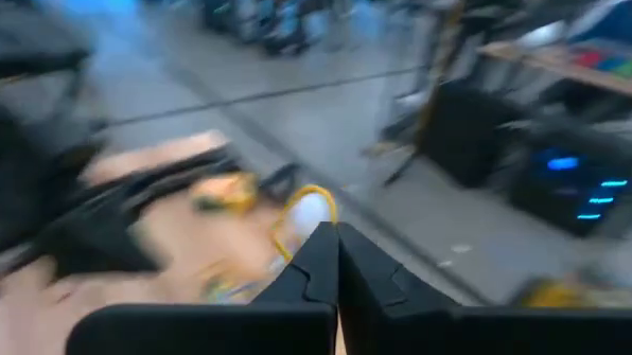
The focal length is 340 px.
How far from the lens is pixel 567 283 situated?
0.768ft

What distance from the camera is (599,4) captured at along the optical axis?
225.7 centimetres

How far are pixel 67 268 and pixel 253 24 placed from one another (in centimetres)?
452.8

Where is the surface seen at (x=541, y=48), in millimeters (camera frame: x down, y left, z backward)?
(-884, -1538, -2359)

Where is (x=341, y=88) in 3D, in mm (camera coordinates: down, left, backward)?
(-955, -275, -3685)

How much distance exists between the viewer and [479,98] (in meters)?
2.213

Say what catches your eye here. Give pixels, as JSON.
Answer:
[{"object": "yellow band", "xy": [301, 214]}]

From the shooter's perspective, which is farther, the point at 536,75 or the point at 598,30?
the point at 536,75

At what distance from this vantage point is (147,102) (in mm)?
2761

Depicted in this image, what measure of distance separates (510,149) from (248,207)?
7.288 ft

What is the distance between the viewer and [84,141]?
0.858 feet

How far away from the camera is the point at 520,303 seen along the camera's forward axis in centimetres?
27.0

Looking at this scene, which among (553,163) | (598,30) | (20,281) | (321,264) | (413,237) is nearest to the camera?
(321,264)

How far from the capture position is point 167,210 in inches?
23.48

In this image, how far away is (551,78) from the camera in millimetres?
2634

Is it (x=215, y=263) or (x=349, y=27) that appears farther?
(x=349, y=27)

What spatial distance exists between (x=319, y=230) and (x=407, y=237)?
1.847 meters

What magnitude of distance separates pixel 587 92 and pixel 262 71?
291.1 centimetres
